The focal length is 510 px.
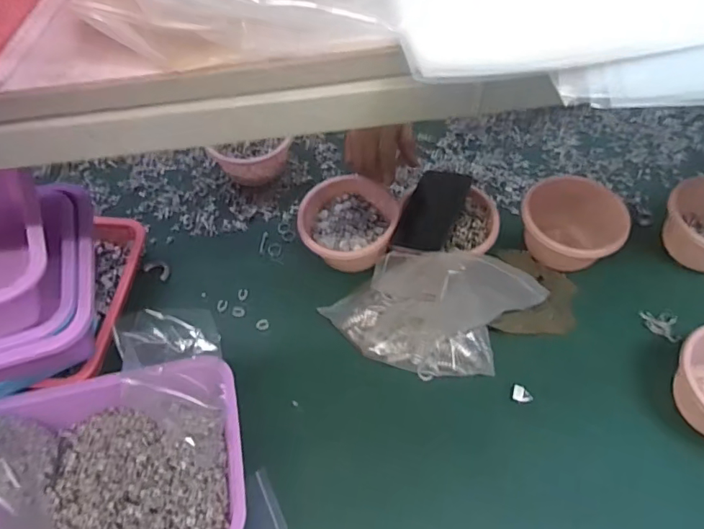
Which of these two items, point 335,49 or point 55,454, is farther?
point 55,454

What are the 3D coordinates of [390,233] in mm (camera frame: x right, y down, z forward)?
(54, -44, 709)

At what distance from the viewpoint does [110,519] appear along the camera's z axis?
519 mm

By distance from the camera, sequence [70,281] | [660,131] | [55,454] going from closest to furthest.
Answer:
[70,281] → [55,454] → [660,131]

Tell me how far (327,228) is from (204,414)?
12.47 inches

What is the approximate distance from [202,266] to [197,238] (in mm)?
57

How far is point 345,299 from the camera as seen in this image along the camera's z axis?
0.744 meters

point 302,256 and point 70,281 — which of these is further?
point 302,256

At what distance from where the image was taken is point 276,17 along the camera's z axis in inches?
11.53

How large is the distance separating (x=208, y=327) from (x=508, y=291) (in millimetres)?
396

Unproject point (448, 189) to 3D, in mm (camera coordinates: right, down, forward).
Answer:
(147, -113, 768)

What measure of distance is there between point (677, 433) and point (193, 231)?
76.5 centimetres

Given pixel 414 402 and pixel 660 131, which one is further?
pixel 660 131

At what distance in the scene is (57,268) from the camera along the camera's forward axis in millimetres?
516

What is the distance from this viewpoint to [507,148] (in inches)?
36.34

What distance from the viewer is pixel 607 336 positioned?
30.20 inches

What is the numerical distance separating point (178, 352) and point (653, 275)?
2.288ft

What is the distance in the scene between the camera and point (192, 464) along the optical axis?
0.562 m

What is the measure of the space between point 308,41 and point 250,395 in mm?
489

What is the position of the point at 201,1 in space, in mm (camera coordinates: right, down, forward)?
(-83, -144, 277)

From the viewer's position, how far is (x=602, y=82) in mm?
302

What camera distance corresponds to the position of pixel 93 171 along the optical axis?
0.903m

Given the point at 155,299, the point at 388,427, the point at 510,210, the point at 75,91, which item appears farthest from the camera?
the point at 510,210
